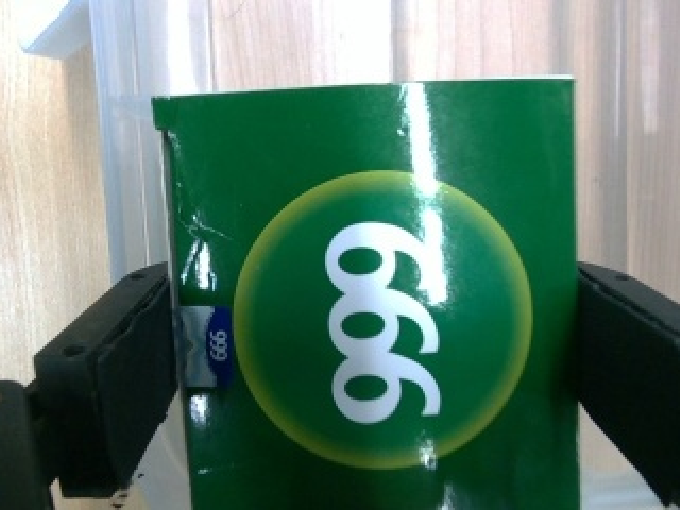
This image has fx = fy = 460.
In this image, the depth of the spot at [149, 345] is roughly 8 centimetres.
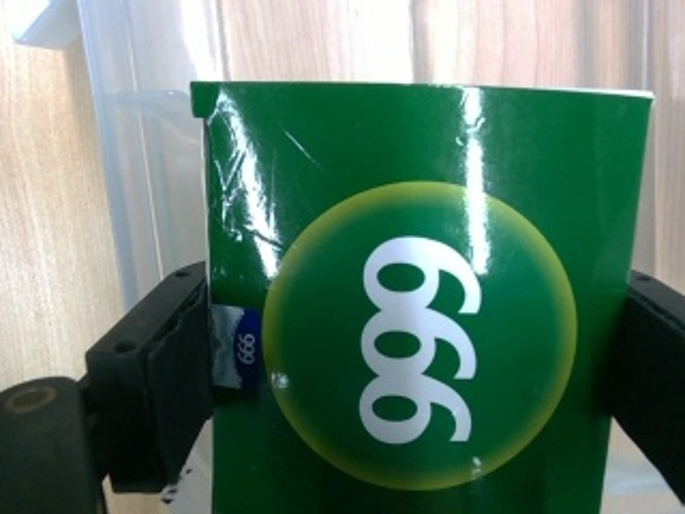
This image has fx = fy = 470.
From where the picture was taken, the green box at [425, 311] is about 8 centimetres away.
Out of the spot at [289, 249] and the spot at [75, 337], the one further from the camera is the spot at [75, 337].
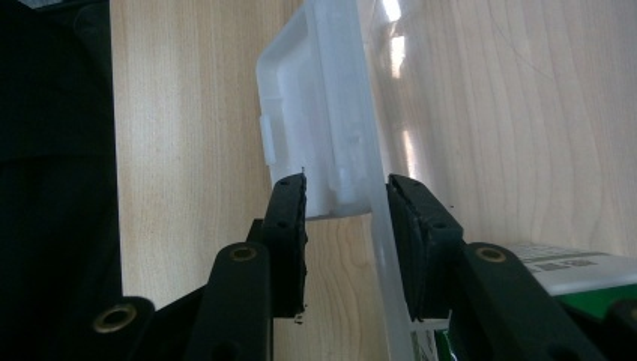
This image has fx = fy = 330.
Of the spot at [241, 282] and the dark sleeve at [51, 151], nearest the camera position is the spot at [241, 282].
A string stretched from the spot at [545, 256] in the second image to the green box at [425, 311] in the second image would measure 2 centimetres.
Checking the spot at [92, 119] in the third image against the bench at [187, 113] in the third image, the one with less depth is the bench at [187, 113] in the third image.
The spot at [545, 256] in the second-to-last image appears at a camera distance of 8 centimetres.
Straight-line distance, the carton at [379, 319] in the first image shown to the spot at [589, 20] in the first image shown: 19 centimetres.
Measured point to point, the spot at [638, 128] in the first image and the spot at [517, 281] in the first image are 17 centimetres apart.
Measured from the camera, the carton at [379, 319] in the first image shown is 8 centimetres away.
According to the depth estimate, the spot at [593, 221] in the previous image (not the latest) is 8 centimetres from the camera.
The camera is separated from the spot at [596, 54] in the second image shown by 19 centimetres.
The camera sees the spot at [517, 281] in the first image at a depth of 8 centimetres.
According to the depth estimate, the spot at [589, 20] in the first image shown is 20 centimetres from the camera.
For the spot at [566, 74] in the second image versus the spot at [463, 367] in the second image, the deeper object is the spot at [566, 74] in the second image.
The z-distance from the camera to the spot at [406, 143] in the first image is 8 centimetres.
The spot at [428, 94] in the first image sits 8 centimetres from the camera.
